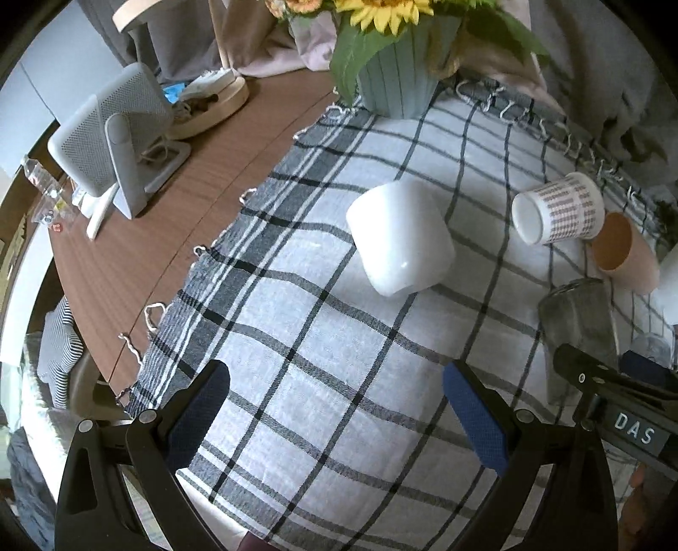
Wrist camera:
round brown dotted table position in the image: No round brown dotted table visible.
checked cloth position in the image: (321, 339)
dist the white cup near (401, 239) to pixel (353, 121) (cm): 22.9
